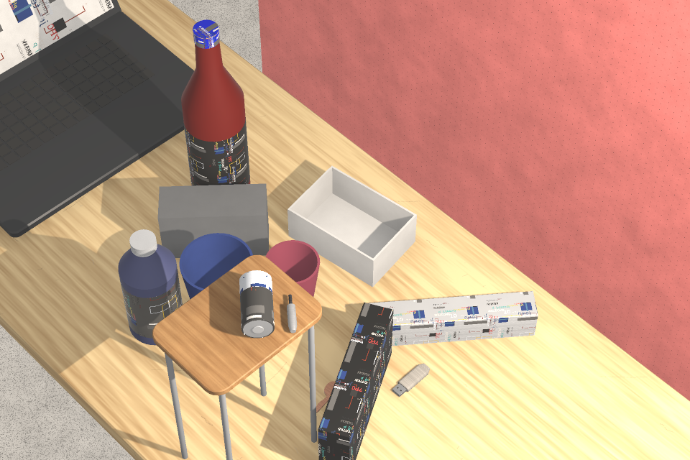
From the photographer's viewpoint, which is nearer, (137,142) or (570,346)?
(570,346)

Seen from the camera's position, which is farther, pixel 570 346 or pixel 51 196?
pixel 51 196

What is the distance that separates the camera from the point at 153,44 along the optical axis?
81.66 inches

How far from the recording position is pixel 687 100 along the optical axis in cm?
182.2

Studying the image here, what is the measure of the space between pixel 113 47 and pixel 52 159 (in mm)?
220

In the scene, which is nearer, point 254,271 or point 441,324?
point 254,271

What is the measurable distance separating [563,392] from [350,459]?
0.915 ft

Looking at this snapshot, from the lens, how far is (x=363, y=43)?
7.586ft

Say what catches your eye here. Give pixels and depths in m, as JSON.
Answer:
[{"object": "block", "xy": [213, 215], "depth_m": 1.791}, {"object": "laptop", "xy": [77, 102], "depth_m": 2.002}]

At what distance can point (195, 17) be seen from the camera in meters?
3.219

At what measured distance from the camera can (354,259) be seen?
5.932 feet

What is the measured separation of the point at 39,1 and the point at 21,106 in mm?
156

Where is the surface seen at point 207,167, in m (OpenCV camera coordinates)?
(-0.170, -0.077, 1.813)

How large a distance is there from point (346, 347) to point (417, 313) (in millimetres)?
98

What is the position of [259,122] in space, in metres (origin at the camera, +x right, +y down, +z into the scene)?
(-0.116, -0.147, 1.997)

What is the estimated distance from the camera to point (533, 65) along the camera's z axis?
2.016 metres

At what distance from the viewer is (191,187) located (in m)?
1.819

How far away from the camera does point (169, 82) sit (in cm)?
202.8
